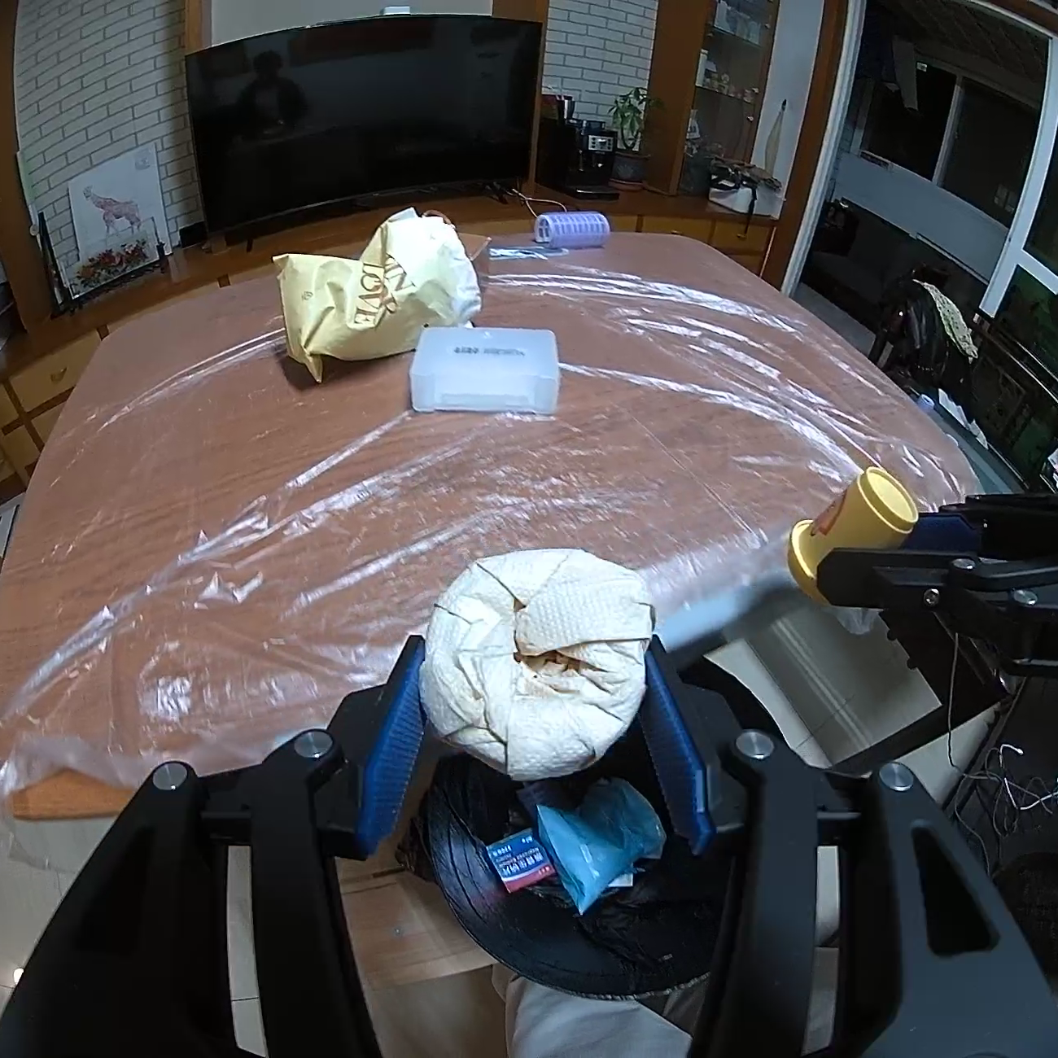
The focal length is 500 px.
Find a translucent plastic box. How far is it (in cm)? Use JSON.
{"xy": [487, 369], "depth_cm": 25.3}
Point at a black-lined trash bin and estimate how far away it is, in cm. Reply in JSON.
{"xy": [561, 935], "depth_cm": 27.9}
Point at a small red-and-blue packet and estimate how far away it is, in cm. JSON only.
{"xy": [522, 861], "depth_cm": 34.2}
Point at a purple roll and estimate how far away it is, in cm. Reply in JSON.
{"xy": [572, 228], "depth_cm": 43.6}
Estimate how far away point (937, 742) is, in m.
0.889
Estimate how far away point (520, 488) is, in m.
0.232
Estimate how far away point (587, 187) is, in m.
1.710
